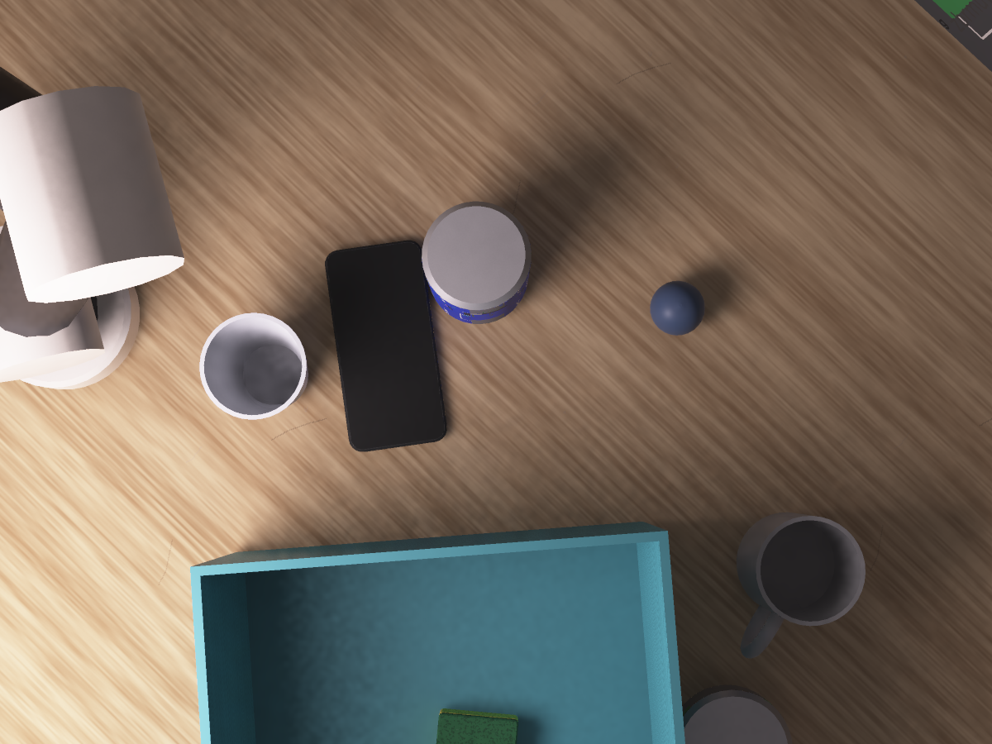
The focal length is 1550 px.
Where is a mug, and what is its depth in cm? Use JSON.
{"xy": [797, 574], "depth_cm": 113.2}
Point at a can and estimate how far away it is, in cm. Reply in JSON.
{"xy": [477, 261], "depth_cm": 104.0}
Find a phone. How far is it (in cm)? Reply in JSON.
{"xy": [385, 346], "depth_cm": 113.9}
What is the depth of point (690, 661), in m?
1.13
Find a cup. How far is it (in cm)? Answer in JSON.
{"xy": [253, 366], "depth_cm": 114.2}
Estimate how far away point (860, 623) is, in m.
1.13
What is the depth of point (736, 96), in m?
1.16
